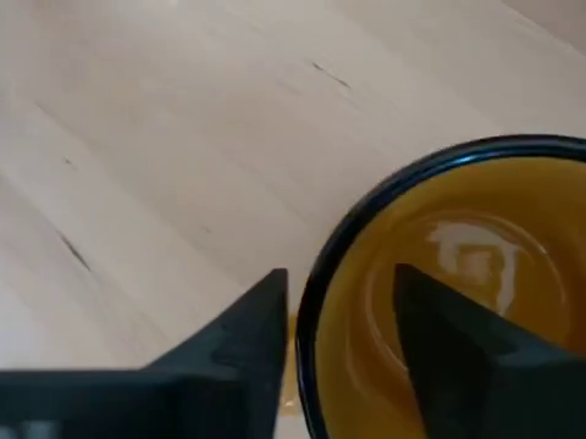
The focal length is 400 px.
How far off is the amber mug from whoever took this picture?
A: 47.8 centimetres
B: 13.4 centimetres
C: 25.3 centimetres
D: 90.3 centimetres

B

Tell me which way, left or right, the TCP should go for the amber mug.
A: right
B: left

A

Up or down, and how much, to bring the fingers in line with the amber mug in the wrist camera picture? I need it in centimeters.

up 0.9 centimetres

